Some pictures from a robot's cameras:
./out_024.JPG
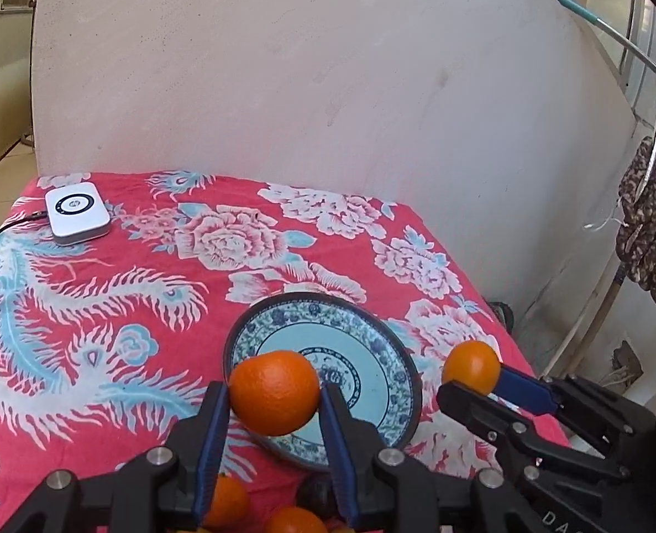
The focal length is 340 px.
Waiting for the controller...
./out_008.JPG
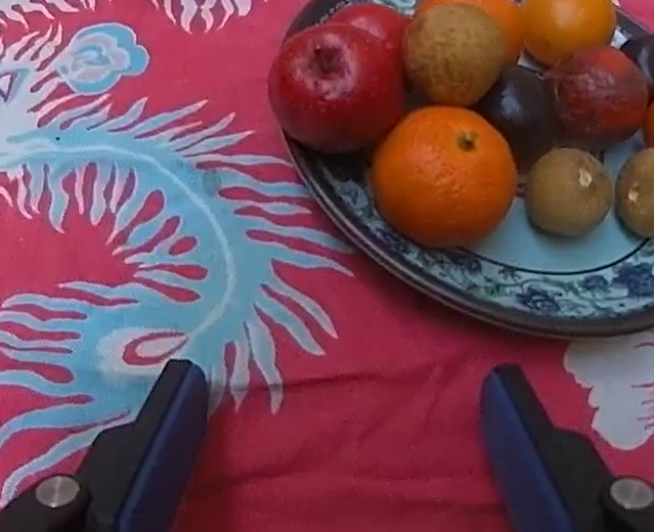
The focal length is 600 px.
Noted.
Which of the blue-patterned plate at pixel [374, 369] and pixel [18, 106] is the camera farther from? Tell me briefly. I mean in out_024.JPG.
Farther: pixel [18, 106]
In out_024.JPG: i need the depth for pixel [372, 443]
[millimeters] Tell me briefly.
Depth: 82 millimeters.
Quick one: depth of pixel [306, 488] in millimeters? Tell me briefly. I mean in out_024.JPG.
156 millimeters, roughly.
